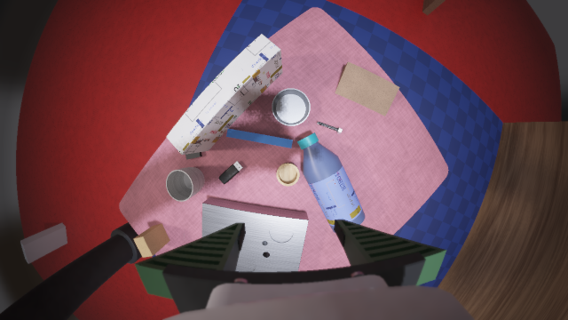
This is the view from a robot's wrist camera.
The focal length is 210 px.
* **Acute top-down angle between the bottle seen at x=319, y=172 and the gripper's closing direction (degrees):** 63°
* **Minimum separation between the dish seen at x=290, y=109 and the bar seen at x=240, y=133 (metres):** 0.020 m
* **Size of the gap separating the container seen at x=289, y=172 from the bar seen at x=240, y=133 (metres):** 0.023 m
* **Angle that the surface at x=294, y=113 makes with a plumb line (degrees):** 90°
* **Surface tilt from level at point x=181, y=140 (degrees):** 0°
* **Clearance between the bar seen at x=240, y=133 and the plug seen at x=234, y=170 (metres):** 0.037 m
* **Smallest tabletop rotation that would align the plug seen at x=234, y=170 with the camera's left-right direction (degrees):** 40°
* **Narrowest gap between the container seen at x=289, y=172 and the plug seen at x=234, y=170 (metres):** 0.057 m
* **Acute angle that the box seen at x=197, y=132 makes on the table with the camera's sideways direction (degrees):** 45°
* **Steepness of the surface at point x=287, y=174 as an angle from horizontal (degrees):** 0°
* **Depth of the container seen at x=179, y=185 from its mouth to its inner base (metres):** 0.054 m
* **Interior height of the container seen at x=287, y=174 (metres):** 0.014 m
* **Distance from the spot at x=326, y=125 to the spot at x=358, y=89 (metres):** 0.085 m
